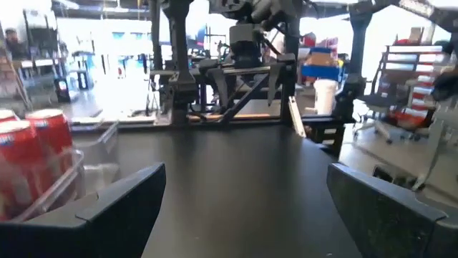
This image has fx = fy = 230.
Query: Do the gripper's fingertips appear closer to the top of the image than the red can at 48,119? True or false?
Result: False
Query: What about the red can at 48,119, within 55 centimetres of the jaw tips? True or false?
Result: True
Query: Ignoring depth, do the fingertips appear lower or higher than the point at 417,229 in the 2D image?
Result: Higher
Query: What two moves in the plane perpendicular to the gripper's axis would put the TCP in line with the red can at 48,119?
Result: 28.9 centimetres left, then 4.6 centimetres down
